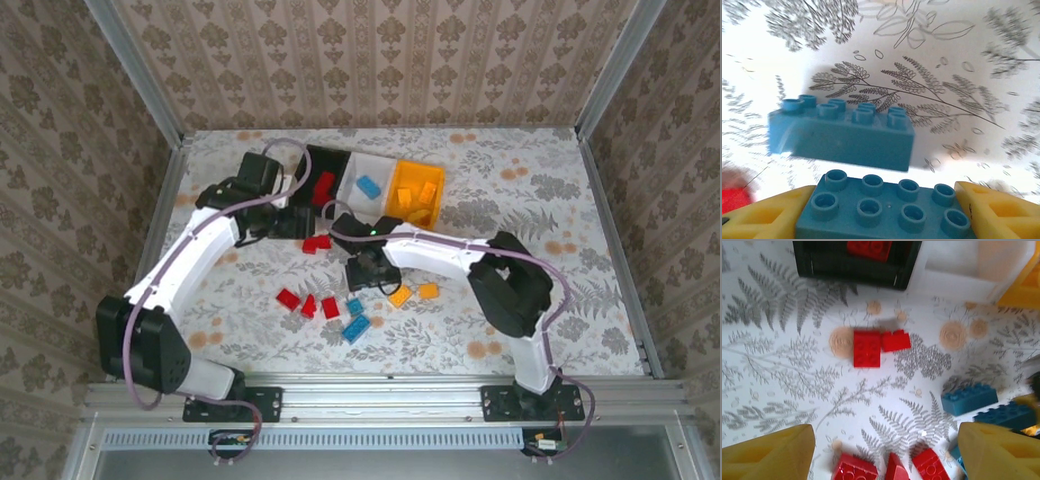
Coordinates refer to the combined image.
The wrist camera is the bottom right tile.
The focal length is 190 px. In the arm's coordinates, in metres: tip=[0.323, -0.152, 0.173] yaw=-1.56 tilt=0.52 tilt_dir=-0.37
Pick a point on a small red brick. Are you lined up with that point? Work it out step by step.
Small red brick: at (896, 340)
Going straight down, the gripper lands at: (860, 391)
Gap right in the picture ≈ 0.040 m
Gap up in the picture ≈ 0.061 m
Picture right, in the arm's axes = (cos(yaw), sin(yaw)) = (cos(-1.56), sin(-1.56)) = (0.011, -1.000)
Picture up, in the arm's axes = (-sin(yaw), cos(yaw)) = (1.000, 0.011)
Move = gap right × picture right + gap up × picture up = 0.040 × (0.011, -1.000) + 0.061 × (1.000, 0.011) = (0.061, -0.039) m
Target = tip + move = (0.323, -0.152) + (0.061, -0.039) = (0.384, -0.191) m
Distance to move = √(0.061² + (-0.039)²) = 0.072 m
Lined up (within 0.02 m)? 0.072 ≥ 0.02, so no
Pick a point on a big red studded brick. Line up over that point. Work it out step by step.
Big red studded brick: at (867, 347)
Going straight down, the gripper lands at: (860, 391)
Gap right in the picture ≈ 0.008 m
Gap up in the picture ≈ 0.054 m
Picture right, in the arm's axes = (cos(yaw), sin(yaw)) = (cos(-1.56), sin(-1.56)) = (0.011, -1.000)
Picture up, in the arm's axes = (-sin(yaw), cos(yaw)) = (1.000, 0.011)
Move = gap right × picture right + gap up × picture up = 0.008 × (0.011, -1.000) + 0.054 × (1.000, 0.011) = (0.054, -0.007) m
Target = tip + move = (0.323, -0.152) + (0.054, -0.007) = (0.377, -0.159) m
Distance to move = √(0.054² + (-0.007)²) = 0.054 m
Lined up to begin with (within 0.02 m)? 0.054 ≥ 0.02, so no
